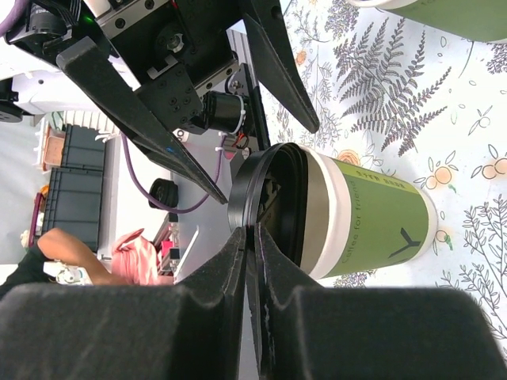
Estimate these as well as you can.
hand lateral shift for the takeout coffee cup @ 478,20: right 11.8 cm
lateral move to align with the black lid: right 1.0 cm
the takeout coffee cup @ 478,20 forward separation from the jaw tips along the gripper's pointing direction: 9.1 cm
